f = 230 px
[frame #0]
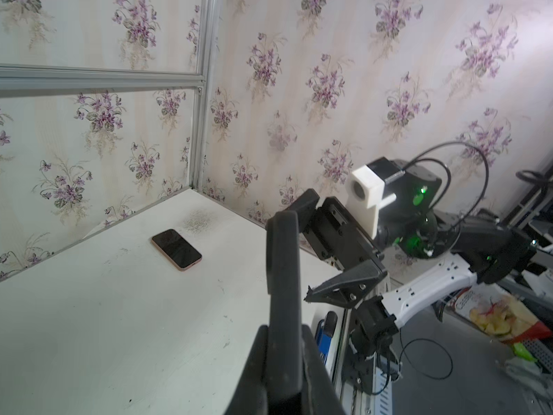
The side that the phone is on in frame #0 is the left.
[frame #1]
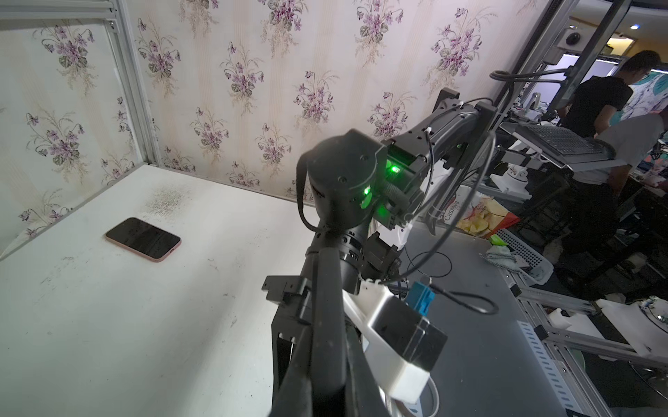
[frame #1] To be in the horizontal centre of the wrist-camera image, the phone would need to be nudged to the right.
